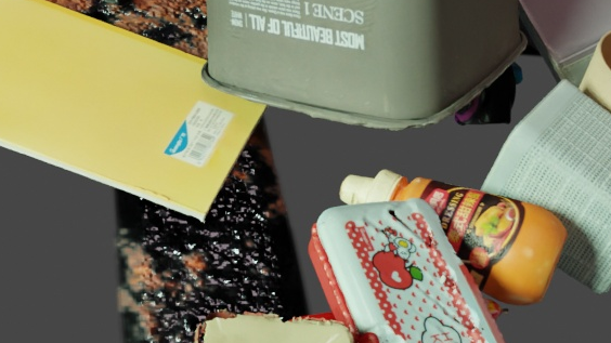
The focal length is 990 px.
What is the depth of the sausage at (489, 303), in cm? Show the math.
Edges: (309, 314), (507, 310)
True size ≈ 12.0 cm
Apparent size = sqrt((507 - 309)^2 + (314 - 310)^2) = 198 px
Depth = focal length * true size / apparent size = 990 * 12.0 / 198 = 60.0 cm
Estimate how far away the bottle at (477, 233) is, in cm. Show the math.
Edges: (338, 194), (562, 254)
True size ≈ 15.0 cm
Apparent size = sqrt((562 - 338)^2 + (254 - 194)^2) = 232 px
Depth = focal length * true size / apparent size = 990 * 15.0 / 232 = 64.0 cm
